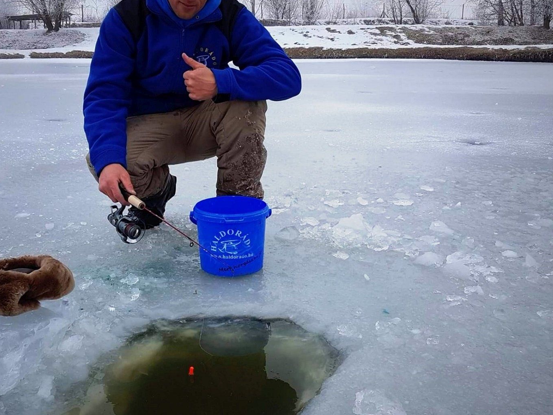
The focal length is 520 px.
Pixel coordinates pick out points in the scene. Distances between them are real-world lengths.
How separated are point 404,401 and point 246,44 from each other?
155cm

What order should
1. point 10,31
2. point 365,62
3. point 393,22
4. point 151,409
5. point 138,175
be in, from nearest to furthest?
point 151,409, point 138,175, point 365,62, point 10,31, point 393,22

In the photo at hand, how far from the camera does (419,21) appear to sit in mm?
25238

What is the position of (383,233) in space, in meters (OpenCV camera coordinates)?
(0.44, 0.11, 2.18)

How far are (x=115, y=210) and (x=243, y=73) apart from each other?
2.56 feet

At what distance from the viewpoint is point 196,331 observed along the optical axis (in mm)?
1483

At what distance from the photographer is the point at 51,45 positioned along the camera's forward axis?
783 inches

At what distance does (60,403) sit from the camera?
1.18m

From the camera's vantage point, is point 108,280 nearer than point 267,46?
Yes

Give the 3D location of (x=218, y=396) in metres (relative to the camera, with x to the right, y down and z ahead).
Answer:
(-0.14, 0.44, 1.21)

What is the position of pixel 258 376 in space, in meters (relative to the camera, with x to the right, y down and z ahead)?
(-0.05, 0.42, 1.30)

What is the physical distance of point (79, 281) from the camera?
1.74 meters

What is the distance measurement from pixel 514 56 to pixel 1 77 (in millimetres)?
11762

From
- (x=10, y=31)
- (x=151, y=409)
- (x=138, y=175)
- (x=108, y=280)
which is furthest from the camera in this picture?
(x=10, y=31)

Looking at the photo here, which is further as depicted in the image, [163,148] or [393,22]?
[393,22]

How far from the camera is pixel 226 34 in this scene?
2173mm

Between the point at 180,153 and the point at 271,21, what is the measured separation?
26811mm

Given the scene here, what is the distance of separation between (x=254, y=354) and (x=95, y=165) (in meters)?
0.91

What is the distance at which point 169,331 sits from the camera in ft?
4.84

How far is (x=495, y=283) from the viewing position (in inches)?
69.8

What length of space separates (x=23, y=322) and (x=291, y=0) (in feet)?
102

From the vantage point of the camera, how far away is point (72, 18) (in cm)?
3298

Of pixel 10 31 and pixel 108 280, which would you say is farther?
pixel 10 31
